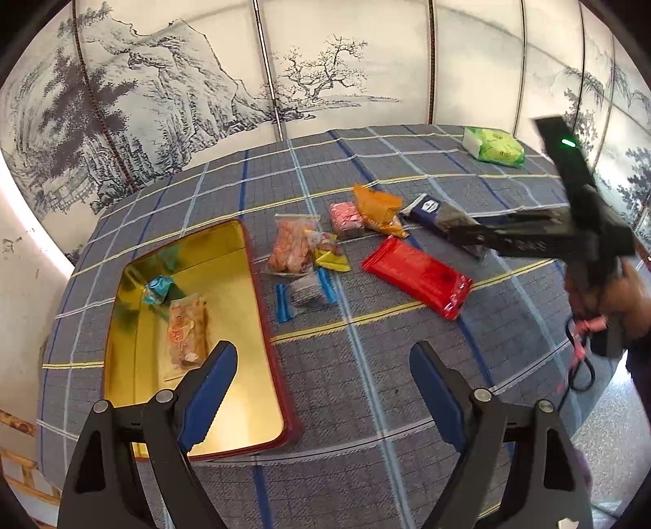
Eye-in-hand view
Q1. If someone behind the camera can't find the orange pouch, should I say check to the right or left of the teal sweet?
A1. Right

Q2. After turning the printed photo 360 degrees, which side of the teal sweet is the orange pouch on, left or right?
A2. Right

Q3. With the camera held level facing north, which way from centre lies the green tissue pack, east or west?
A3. East

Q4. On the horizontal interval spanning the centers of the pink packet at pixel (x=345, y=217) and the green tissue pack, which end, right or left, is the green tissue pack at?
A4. Right

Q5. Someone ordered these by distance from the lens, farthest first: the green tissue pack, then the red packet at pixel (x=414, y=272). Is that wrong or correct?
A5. Correct

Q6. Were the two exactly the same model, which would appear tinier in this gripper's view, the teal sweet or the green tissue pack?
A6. The green tissue pack

